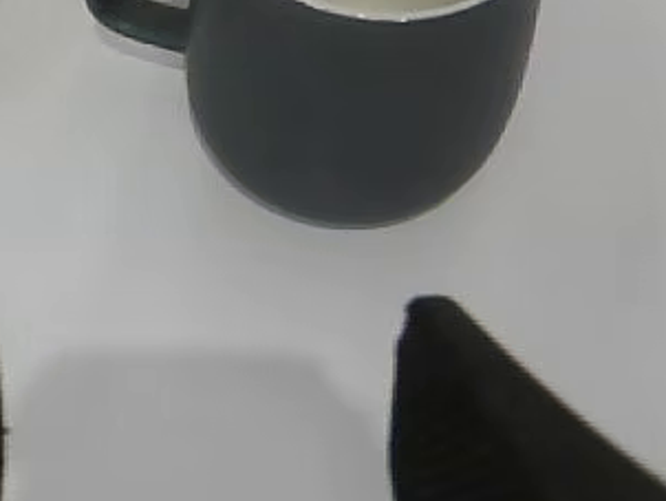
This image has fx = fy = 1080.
Q: How far does point (x=605, y=153) lie from the point of view of this shot (inches)?
A: about 12.1 inches
Q: In this picture, how far from the camera is point (x=45, y=464) (inches)?
A: about 9.8 inches
Q: Please tell me the depth of point (x=490, y=239) as seen from the camera. Give it in inches.
A: about 11.4 inches
Q: Looking at this photo, what's the depth of point (x=336, y=73) (inches)?
A: about 9.1 inches
Q: Taking depth into account, what's the distance between point (x=226, y=175) and point (x=45, y=464) (inches)?
A: about 3.5 inches
Q: Determine whether point (x=320, y=493) is located at a distance greater than 20 inches from the camera.
A: no
Q: Can you measure point (x=320, y=493) to point (x=490, y=239) (inches)?
A: about 3.2 inches
